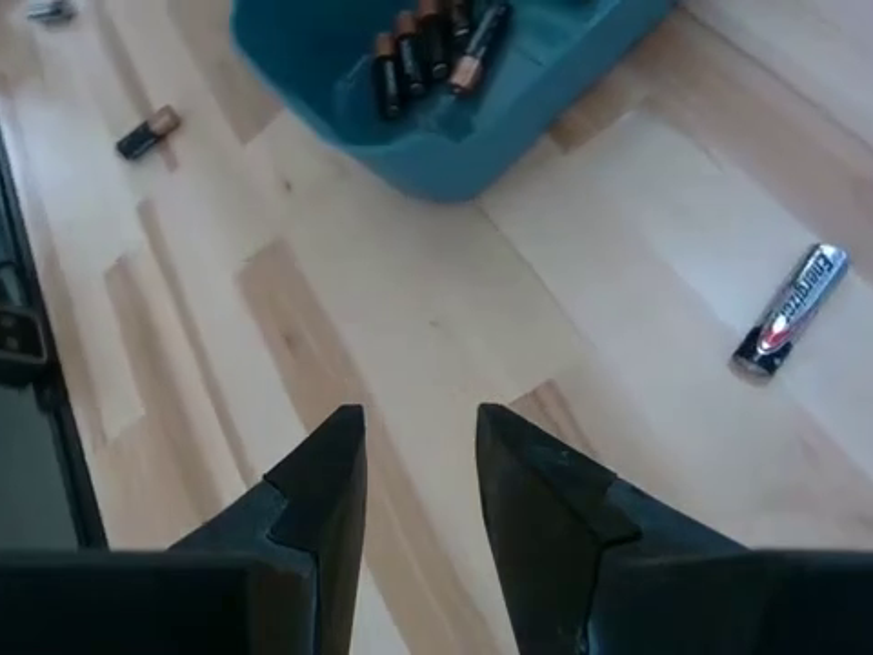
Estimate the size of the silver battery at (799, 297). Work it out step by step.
True size ≈ 5.3 cm
Edges: (746, 374), (836, 246)
Size in the image = √((836 − 746)² + (374 − 246)²) = 156 px
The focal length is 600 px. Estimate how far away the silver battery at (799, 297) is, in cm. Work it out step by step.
Depth = focal length × true size ÷ size in the image = 600 × 5.3 ÷ 156 = 20.4 cm
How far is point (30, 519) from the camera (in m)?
0.371
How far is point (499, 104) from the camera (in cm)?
28.7
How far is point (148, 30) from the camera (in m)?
0.449
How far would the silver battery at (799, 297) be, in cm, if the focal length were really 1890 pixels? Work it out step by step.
Depth = focal length × true size ÷ size in the image = 1890 × 5.3 ÷ 156 = 64.2 cm
